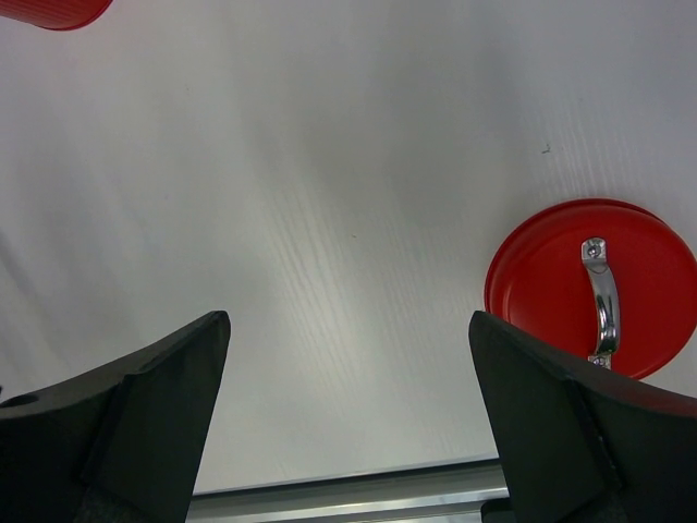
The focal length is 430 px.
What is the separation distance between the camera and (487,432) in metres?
0.284

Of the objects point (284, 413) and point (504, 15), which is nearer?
point (504, 15)

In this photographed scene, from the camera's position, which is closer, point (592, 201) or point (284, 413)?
point (592, 201)

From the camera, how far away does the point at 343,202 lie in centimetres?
25.7

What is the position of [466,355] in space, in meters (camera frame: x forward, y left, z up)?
(0.271, -0.072, -0.057)

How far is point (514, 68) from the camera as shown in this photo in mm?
220

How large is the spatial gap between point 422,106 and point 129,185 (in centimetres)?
19.7

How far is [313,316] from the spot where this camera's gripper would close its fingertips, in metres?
0.138

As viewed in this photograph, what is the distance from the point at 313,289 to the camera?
0.912ft

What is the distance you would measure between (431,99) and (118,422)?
0.697ft

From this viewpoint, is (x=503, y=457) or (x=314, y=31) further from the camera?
(x=314, y=31)

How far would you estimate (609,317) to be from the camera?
0.211 m

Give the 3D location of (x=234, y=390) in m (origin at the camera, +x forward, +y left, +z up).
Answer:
(0.314, 0.087, -0.092)

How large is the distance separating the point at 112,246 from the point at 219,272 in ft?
0.269

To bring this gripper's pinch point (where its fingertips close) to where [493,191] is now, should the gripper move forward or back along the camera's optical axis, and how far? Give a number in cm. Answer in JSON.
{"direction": "forward", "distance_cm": 9.0}

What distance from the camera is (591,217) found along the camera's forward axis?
217 mm

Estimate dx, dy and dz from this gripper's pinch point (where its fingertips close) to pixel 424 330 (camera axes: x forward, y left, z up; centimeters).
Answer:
(12.2, -4.7, -2.2)

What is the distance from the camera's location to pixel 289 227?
269 millimetres

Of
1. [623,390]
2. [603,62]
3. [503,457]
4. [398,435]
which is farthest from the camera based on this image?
[398,435]

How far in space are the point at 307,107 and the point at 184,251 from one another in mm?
127

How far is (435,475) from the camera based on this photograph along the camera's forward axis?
0.306 m

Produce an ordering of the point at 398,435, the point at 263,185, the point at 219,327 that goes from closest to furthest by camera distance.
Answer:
1. the point at 219,327
2. the point at 263,185
3. the point at 398,435

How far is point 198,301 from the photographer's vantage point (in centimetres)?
29.8

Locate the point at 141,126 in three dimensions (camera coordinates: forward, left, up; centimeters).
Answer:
(26.9, 13.5, 8.8)

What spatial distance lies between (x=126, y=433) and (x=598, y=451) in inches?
3.44

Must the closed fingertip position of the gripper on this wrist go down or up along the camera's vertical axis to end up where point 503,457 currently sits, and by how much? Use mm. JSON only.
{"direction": "down", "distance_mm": 34}

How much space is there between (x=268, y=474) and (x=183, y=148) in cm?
24.8
